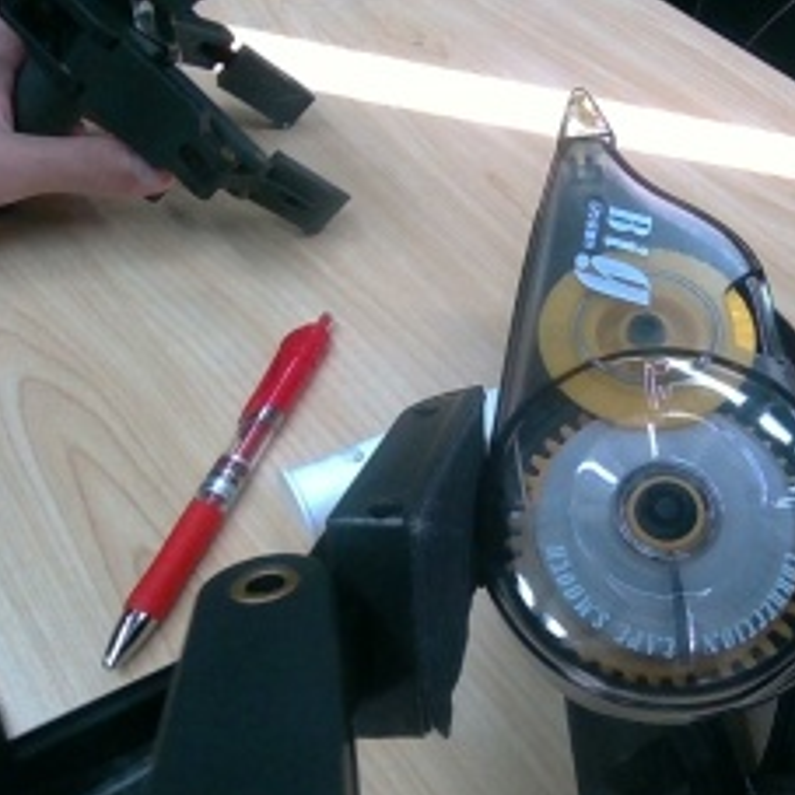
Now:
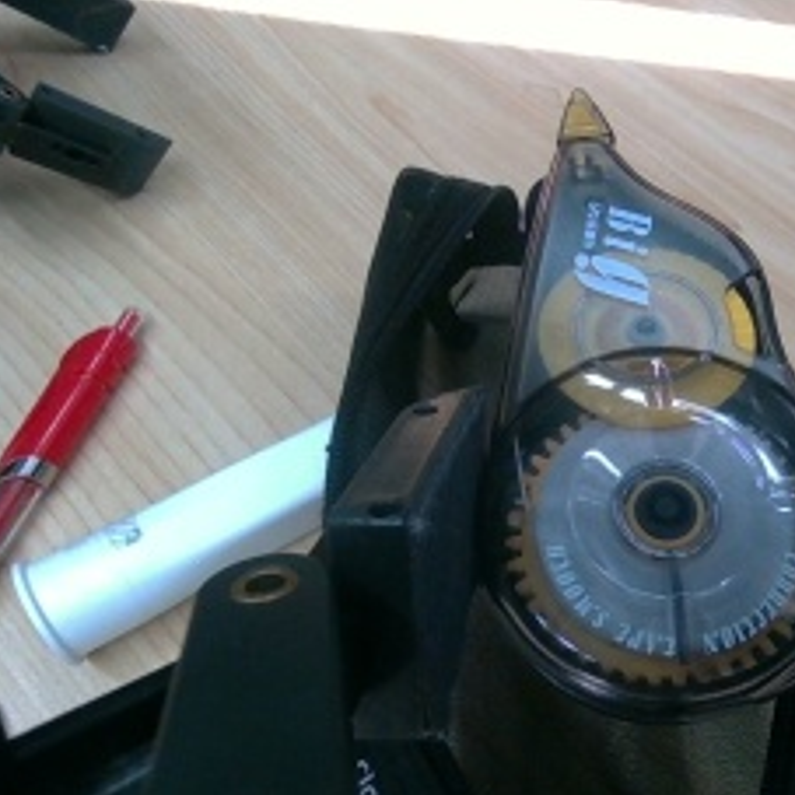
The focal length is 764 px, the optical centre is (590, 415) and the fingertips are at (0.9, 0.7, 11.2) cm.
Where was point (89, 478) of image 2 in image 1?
[302, 429]
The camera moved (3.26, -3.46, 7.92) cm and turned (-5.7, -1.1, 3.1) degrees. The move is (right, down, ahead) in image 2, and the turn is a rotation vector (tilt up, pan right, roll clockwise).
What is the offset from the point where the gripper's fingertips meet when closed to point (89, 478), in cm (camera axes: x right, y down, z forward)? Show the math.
In image 1: (302, 429)
Lens distortion: small
With the camera's turn undone = (302, 429) rotated by (5.7, 1.1, -3.1) degrees = (317, 368)
Disparity in x = 317 − 89 = 228 px
Pixels from centre = 317 − 590 = -273 px
Depth = (focal length × move right − pixels from centre × move ahead) / disparity = (764 × 3.26 − (-273) × 7.92) / 228 = (2490.64 − (-2162.16)) / 228 = 4652.8 / 228 = 20.4 cm
Right of the camera = (x − centre x) × depth / focal length = (89 − 590) × 20.4 / 764 = -13.4 cm
Down from the camera = (y − centre y) × depth / focal length = (478 − 415) × 20.4 / 764 = 1.7 cm
Offset = (right, down, depth) − fingertips = (-13.4, 1.7, 20.4) − (0.9, 0.7, 11.2) = (-14.3, 1.0, 9.2) cm
Between the fingers? no
